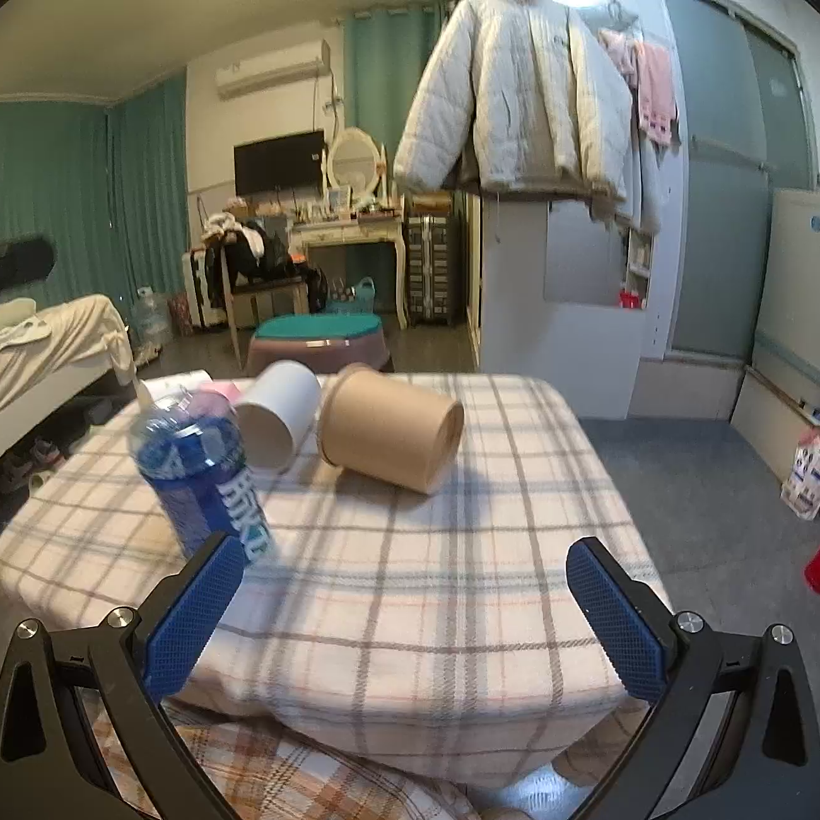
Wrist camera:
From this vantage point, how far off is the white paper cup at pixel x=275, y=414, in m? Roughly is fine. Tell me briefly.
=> Depth: 0.30 meters.
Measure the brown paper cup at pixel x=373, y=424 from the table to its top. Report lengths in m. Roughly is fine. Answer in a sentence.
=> Its top is 0.08 meters up.
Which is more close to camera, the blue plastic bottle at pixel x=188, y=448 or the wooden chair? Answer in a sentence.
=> Pretty sure it's the blue plastic bottle.
